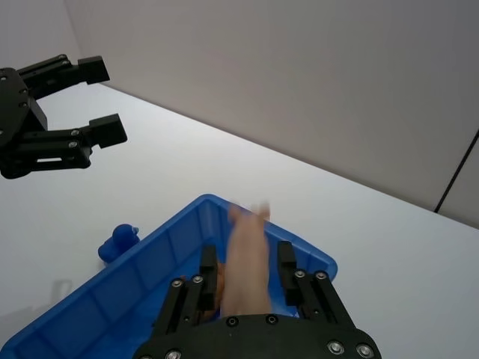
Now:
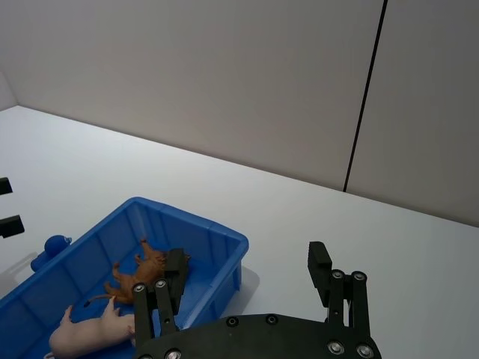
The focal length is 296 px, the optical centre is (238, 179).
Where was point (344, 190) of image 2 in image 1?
[436, 211]
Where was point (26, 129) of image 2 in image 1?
[97, 105]
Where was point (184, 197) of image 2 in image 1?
[252, 195]
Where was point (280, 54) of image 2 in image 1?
[387, 47]
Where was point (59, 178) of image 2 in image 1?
[126, 159]
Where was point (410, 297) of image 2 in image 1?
out of view
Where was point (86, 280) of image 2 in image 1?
[152, 277]
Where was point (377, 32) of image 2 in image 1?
out of view
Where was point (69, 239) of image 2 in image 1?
[136, 229]
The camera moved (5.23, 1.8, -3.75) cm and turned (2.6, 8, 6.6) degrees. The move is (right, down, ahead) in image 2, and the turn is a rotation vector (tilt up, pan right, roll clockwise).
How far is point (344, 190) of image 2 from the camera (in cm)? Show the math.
Same point in image 1: (436, 211)
Lens distortion: small
Without the rotation = (436, 211) rotated by (-2.6, -8, -6.6) degrees = (385, 203)
Disparity in x = 385 - 344 = 41 px
Pixels from centre = 385 - 238 = 147 px
Depth = (focal length * move right - pixels from centre * move ahead) / disparity = (296 * 5.23 - 147 * (-3.75)) / 41 = (1548.08 - (-551.25)) / 41 = 2099.33 / 41 = 51.2 cm
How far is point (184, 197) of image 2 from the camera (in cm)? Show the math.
Same point in image 1: (252, 195)
Lens distortion: small
Without the rotation = (252, 195) rotated by (-2.6, -8, -6.6) degrees = (213, 209)
Disparity in x = 213 - 184 = 29 px
Pixels from centre = 213 - 238 = -25 px
Depth = (focal length * move right - pixels from centre * move ahead) / disparity = (296 * 5.23 - (-25) * (-3.75)) / 29 = (1548.08 - 93.75) / 29 = 1454.33 / 29 = 50.1 cm
